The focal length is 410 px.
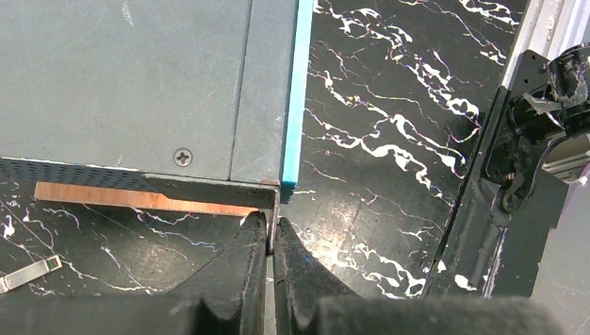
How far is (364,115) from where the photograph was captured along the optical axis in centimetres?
49.5

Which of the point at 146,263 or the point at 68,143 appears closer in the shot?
the point at 68,143

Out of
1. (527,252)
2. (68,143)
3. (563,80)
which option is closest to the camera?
(68,143)

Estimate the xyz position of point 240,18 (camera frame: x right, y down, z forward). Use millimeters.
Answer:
(-17, -48, 130)

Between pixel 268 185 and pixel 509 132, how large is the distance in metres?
0.49

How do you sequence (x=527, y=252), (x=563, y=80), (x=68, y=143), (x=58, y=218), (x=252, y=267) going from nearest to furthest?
(x=252, y=267) → (x=68, y=143) → (x=58, y=218) → (x=563, y=80) → (x=527, y=252)

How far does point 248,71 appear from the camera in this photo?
12.6 centimetres

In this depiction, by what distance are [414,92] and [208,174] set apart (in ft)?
1.47

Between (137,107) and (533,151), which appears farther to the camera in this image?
(533,151)

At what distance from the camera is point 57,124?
0.12 metres

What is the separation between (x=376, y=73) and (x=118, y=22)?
425 mm

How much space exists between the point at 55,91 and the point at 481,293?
48.8 cm

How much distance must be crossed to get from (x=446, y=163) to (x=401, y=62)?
138mm

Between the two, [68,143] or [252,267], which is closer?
[252,267]

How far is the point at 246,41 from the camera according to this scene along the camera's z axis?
0.13 m

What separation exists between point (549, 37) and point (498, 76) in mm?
113

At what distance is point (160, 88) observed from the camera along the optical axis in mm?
121

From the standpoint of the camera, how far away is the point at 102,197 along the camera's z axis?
39.5 cm

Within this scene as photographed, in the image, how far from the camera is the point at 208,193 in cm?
13.1

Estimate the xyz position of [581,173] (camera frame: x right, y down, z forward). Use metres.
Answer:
(0.372, 0.007, 0.541)

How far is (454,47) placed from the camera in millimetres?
548

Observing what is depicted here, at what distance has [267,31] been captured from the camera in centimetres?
12.9

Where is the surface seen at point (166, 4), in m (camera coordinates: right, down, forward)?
(-0.041, -0.052, 0.128)
